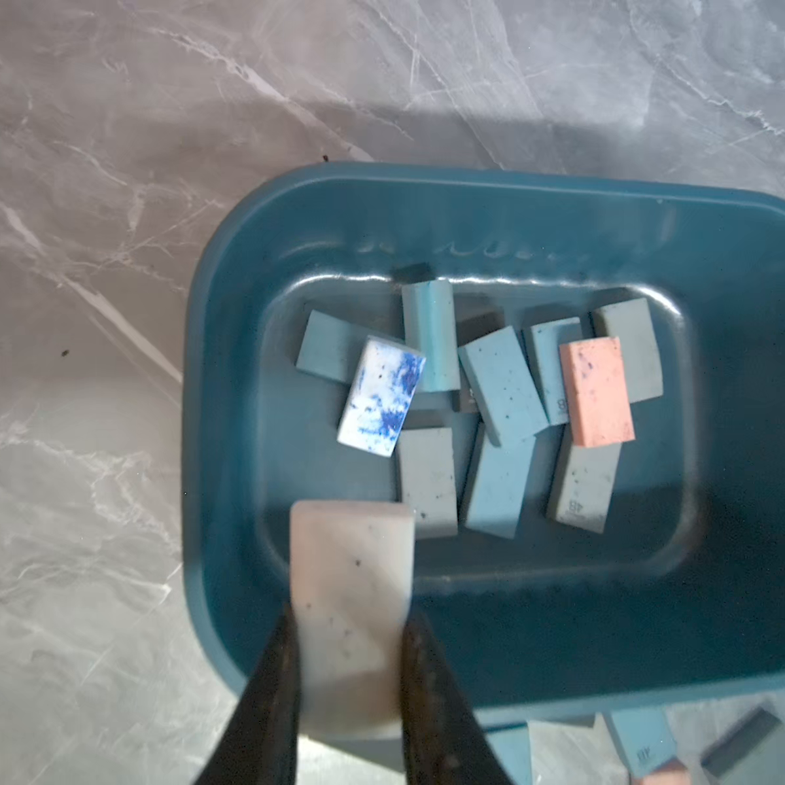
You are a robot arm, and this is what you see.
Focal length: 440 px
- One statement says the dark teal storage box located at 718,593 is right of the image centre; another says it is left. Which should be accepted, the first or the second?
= the first
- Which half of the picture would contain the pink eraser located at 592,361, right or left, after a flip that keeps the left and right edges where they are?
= right
